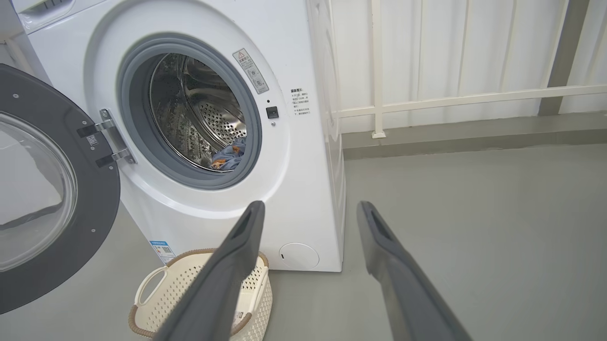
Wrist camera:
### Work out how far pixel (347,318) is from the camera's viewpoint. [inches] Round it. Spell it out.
Twenty inches.

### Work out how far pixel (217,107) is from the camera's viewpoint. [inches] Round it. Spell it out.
Thirty-one inches.

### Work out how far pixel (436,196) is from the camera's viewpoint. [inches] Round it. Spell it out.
Thirty-four inches.

